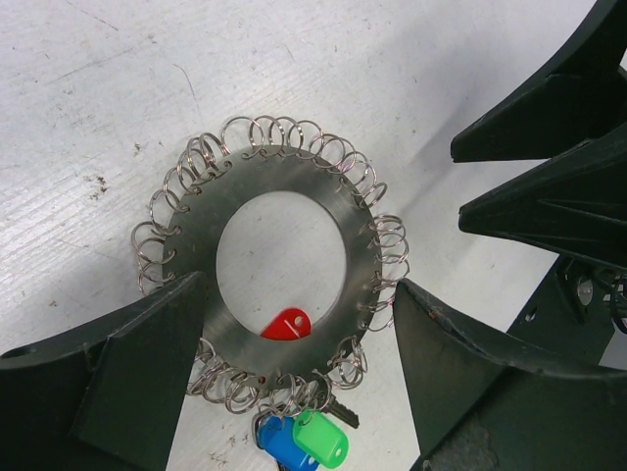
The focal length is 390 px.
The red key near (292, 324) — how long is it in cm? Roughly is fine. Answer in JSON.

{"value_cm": 3}

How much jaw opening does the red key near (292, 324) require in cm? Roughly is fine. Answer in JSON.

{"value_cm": 2}

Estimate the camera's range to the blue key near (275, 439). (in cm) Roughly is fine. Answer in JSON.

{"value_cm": 21}

